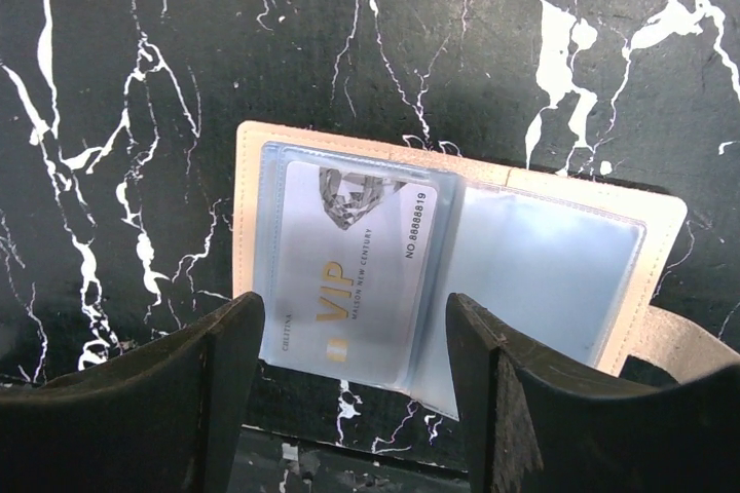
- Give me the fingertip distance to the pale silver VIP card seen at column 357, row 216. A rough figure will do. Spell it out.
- three centimetres
